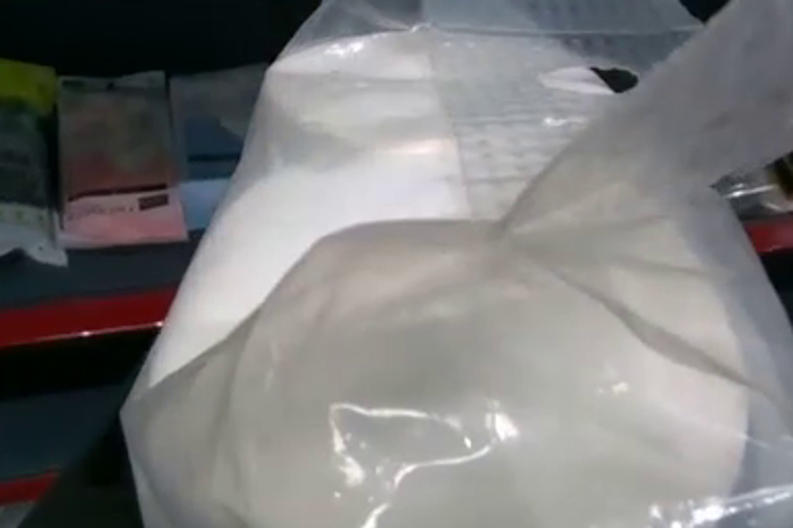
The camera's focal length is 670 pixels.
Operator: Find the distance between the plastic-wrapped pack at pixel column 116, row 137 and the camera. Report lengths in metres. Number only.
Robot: 0.675
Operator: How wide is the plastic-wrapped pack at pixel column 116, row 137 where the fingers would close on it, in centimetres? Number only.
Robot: 11.2
